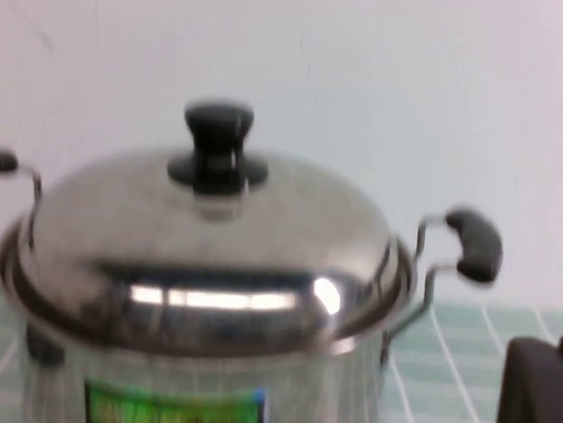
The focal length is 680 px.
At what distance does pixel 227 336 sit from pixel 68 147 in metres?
0.327

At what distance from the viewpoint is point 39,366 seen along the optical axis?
32.8 cm

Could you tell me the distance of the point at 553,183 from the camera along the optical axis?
58.9cm

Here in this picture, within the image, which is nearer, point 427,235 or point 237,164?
point 237,164

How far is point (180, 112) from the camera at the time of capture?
0.557 metres

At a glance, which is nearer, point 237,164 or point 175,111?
point 237,164

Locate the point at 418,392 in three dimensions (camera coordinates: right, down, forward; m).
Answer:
(0.101, 0.132, 0.502)

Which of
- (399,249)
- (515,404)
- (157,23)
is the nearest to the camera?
(515,404)

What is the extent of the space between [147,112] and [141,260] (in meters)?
0.270

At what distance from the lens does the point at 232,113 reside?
0.367 metres

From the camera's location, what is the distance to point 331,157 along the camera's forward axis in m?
0.576

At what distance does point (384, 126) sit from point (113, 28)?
0.230 meters

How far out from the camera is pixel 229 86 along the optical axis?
55.0cm

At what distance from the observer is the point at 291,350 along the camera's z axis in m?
0.302

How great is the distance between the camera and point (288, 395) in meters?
0.316

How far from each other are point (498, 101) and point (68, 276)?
1.274 feet

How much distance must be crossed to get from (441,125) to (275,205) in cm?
25.8

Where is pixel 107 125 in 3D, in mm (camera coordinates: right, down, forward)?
(-143, -71, 559)

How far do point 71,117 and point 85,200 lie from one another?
0.736 feet

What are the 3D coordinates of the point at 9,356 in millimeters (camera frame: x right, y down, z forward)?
(-195, 104, 492)

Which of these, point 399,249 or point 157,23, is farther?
point 157,23

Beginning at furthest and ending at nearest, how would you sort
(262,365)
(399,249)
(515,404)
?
1. (399,249)
2. (262,365)
3. (515,404)

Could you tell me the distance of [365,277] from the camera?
34.1cm
